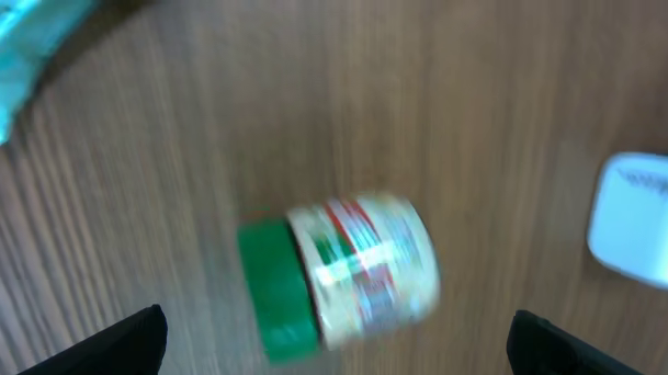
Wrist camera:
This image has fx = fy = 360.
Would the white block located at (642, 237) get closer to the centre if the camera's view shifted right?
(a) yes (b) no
(a)

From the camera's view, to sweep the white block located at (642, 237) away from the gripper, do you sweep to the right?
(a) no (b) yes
(b)

